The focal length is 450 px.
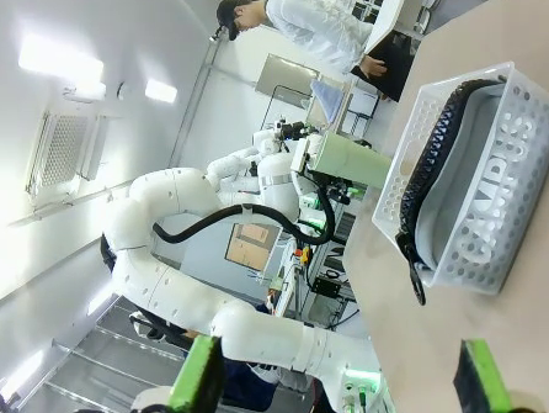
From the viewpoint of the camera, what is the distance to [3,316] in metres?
2.58

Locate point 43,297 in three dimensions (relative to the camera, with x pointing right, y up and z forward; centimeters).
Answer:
(-180.9, -69.8, 312.0)

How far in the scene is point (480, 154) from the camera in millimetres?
377

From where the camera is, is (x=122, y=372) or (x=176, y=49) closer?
(x=122, y=372)

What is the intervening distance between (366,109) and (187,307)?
386.1 centimetres

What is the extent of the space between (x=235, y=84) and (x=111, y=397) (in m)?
3.67

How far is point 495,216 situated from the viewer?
361mm

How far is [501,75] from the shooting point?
0.36 meters

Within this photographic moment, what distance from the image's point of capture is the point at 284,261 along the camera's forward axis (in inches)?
111.71

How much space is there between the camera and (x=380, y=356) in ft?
2.06

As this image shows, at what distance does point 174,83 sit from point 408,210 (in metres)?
4.49

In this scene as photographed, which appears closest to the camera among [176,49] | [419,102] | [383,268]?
[419,102]

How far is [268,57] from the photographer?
5.07 meters

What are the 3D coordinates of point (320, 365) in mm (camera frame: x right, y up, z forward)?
(96, -343, 919)

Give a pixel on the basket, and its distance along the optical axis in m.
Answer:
(540, 151), 0.348 m

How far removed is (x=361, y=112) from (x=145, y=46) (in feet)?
7.29

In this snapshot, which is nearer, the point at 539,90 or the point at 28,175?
the point at 539,90

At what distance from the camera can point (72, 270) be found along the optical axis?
3521 millimetres
